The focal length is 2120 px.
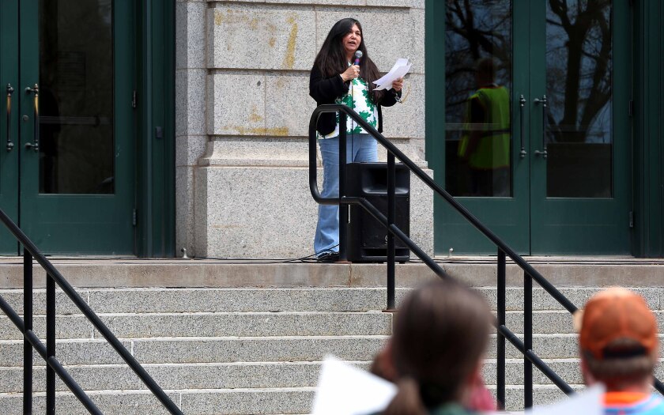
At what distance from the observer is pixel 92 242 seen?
18.5 meters

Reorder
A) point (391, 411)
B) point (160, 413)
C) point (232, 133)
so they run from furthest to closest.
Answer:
point (232, 133) > point (160, 413) > point (391, 411)

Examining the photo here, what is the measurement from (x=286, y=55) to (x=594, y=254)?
394 centimetres

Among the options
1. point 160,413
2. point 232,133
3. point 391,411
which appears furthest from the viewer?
point 232,133

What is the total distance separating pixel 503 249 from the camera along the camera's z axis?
1141cm

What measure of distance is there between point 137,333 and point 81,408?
128cm

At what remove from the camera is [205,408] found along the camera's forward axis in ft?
38.7

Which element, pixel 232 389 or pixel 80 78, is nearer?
pixel 232 389

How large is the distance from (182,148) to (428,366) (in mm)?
14789

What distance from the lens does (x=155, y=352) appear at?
12328mm

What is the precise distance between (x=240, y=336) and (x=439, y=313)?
9333 mm

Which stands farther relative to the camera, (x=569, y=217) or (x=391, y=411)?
(x=569, y=217)

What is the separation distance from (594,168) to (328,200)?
22.8 ft

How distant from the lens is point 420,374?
360cm

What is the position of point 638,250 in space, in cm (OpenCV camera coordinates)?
(291, 41, 2019)

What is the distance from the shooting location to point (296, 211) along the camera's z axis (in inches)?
695

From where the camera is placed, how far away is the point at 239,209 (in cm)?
1758

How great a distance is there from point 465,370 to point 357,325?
937cm

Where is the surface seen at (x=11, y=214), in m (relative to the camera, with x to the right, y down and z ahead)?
(-2.72, 0.06, 18.00)

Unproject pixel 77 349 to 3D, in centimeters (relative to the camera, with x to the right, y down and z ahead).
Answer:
(-145, 81, 1212)

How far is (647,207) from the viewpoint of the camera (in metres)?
20.1

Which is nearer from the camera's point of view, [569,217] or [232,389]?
[232,389]

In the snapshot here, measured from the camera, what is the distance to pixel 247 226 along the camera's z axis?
17.6m
